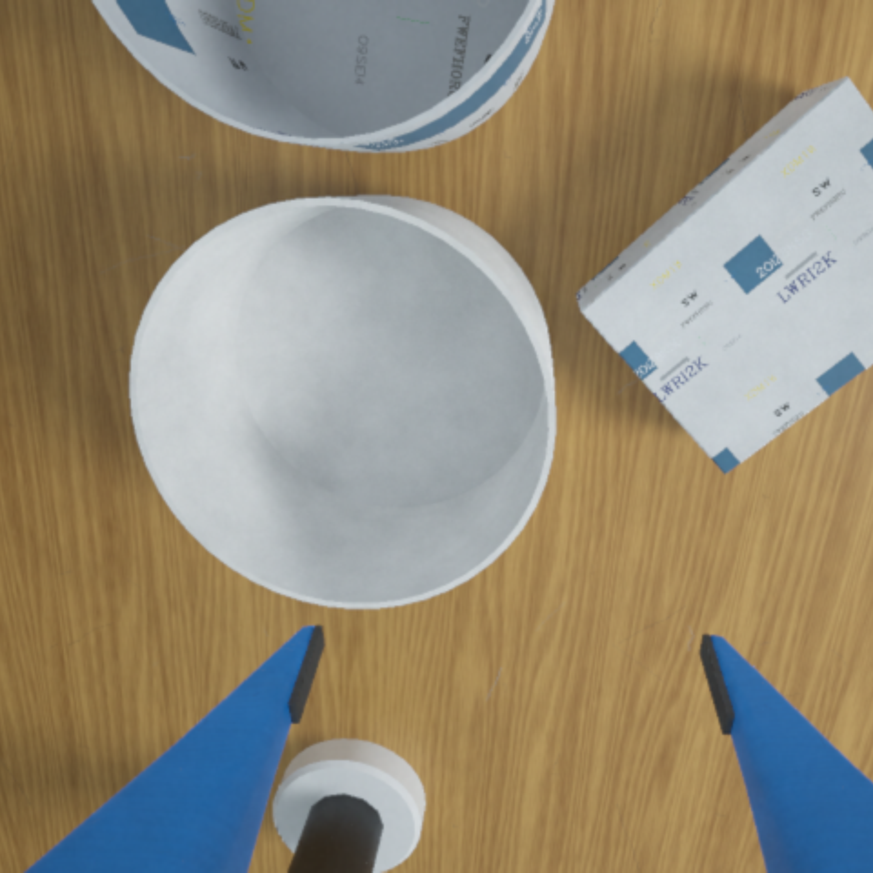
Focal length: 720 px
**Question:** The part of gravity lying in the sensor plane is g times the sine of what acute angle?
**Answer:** 21 deg

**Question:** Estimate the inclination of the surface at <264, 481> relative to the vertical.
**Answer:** 1 deg

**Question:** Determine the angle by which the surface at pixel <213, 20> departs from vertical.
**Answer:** 2 deg

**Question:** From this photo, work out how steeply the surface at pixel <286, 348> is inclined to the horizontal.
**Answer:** 0 deg

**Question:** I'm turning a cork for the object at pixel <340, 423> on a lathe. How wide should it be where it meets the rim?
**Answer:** 154 mm

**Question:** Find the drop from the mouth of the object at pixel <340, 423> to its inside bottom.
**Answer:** 91 mm

